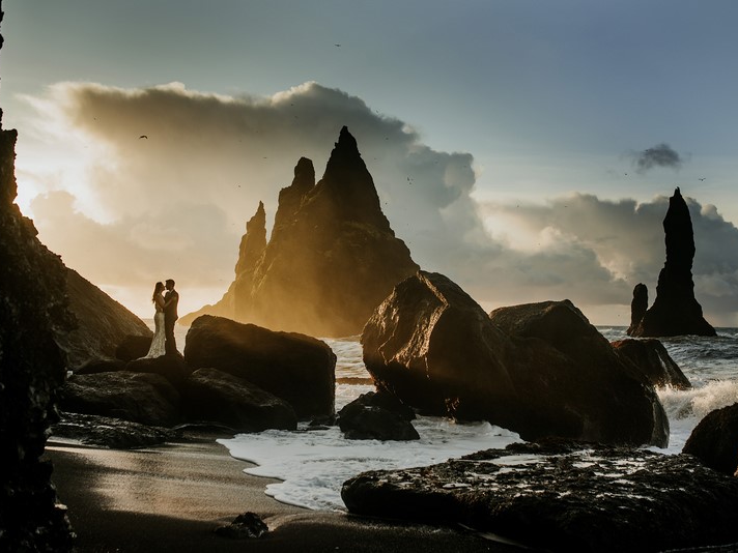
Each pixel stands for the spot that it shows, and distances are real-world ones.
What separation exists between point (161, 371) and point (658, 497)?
9.96 m

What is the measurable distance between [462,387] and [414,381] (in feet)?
4.91

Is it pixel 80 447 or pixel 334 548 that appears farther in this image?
pixel 80 447

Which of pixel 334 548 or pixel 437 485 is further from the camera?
pixel 437 485

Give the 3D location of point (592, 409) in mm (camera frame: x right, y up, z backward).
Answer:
(4262, -2543, -11841)

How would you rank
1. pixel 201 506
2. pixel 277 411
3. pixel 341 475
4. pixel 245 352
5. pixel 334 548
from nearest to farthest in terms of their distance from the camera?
pixel 334 548 < pixel 201 506 < pixel 341 475 < pixel 277 411 < pixel 245 352

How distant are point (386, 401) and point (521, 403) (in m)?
2.64

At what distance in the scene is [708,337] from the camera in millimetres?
68562

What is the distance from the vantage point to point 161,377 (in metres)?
11.6

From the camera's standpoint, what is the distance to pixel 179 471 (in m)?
6.35

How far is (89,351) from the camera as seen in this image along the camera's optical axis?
51.3ft

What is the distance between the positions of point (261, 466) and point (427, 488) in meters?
3.39

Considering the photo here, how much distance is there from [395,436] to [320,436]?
4.18 feet

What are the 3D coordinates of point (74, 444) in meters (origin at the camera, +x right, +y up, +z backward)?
(-3.42, -1.95, -7.16)

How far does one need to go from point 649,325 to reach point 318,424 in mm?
75848

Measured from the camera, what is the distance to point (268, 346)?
1369 cm

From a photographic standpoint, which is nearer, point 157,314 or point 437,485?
point 437,485

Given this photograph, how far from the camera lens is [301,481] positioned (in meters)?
6.52

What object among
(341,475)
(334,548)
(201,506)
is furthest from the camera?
(341,475)

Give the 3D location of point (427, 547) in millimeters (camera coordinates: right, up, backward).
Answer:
(360, -1669, -3814)

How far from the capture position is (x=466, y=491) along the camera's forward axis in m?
4.56

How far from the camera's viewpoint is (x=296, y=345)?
45.6ft

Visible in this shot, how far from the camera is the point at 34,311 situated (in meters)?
2.61
